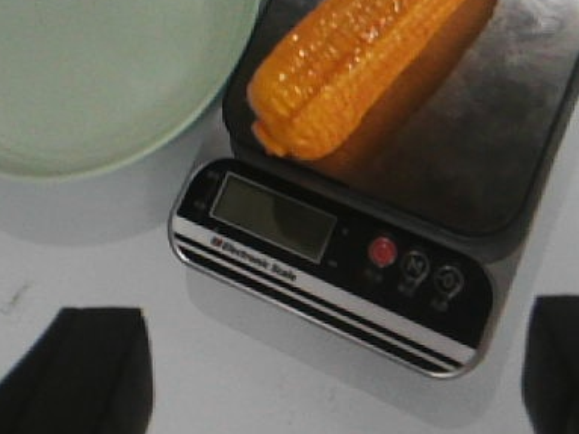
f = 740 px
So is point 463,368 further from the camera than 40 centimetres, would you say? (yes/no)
No.
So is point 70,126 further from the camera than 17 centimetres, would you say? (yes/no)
Yes.
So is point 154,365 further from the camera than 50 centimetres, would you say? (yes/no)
No.
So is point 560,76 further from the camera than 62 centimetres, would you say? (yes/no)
No.
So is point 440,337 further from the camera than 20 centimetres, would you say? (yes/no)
Yes.
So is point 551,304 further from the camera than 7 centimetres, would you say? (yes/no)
Yes.
